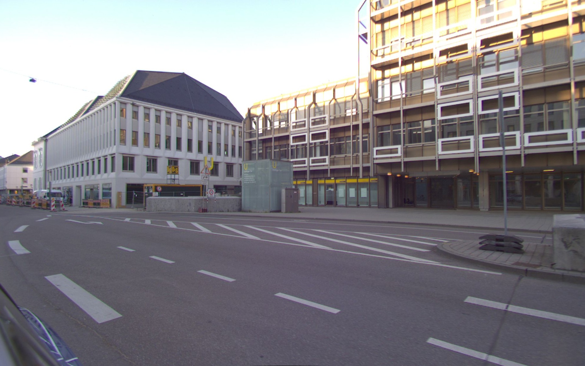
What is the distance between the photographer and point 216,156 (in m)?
47.8

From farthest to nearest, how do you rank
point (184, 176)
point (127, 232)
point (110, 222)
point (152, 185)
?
point (184, 176) → point (152, 185) → point (110, 222) → point (127, 232)

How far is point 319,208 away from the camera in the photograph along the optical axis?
31905mm

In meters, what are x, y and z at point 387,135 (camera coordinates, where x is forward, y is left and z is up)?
(28.80, -9.38, 4.23)

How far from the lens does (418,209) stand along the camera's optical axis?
2765cm

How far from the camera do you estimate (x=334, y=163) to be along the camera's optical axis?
31.6 meters

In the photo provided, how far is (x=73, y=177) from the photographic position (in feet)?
159

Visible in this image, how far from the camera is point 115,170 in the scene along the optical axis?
120ft

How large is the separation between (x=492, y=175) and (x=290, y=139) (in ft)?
64.1

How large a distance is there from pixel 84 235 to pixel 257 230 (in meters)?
6.15

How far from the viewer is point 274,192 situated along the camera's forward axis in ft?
78.6

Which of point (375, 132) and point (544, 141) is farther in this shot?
point (375, 132)

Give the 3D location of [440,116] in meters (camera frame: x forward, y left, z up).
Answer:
(22.32, -11.21, 4.64)

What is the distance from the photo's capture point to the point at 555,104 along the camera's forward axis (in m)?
20.2

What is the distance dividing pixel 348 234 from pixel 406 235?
2.07 m

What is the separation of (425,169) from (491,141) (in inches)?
183

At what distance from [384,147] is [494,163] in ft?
24.6

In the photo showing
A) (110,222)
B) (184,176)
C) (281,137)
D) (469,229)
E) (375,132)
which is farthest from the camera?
(184,176)

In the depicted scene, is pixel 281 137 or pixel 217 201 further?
pixel 281 137

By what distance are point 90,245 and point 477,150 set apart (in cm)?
2244

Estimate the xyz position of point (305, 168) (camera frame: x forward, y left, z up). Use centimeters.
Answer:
(3383, -194, 148)

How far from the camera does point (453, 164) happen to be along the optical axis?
22.6 m

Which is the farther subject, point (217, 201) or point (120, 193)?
point (120, 193)
